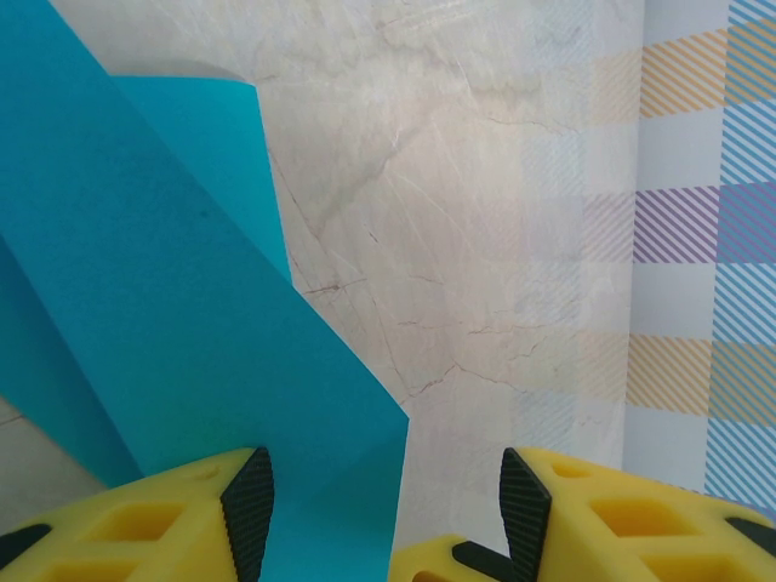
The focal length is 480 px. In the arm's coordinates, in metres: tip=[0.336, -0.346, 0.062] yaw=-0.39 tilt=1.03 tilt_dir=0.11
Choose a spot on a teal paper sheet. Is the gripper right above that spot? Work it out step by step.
Teal paper sheet: at (170, 303)
Going straight down, the gripper lands at: (315, 454)
Error right in the picture ≈ -0.026 m
Error up in the picture ≈ 0.034 m
Picture right, in the arm's axes = (cos(yaw), sin(yaw)) = (cos(-0.39), sin(-0.39)) = (0.925, -0.380)
Picture up, in the arm's axes = (-sin(yaw), cos(yaw)) = (0.380, 0.925)
Move = error right * picture right + error up * picture up = -0.026 * (0.925, -0.380) + 0.034 * (0.380, 0.925) = (-0.011, 0.041) m
Goal = tip + move = (0.336, -0.346) + (-0.011, 0.041) = (0.325, -0.305) m
Distance to move = sqrt((-0.011)^2 + 0.041^2) = 0.042 m
Lined up (within 0.02 m)? 0.042 >= 0.02, so no
